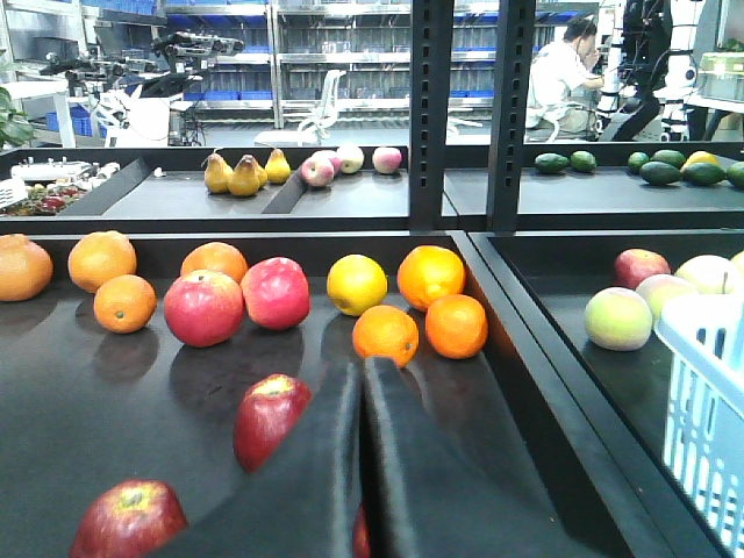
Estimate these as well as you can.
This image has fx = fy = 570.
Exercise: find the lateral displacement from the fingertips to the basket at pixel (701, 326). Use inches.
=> right: 11.0 inches
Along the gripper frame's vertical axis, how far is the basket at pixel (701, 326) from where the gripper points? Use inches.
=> down: 6.1 inches
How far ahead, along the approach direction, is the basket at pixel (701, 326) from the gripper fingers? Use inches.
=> 12.2 inches
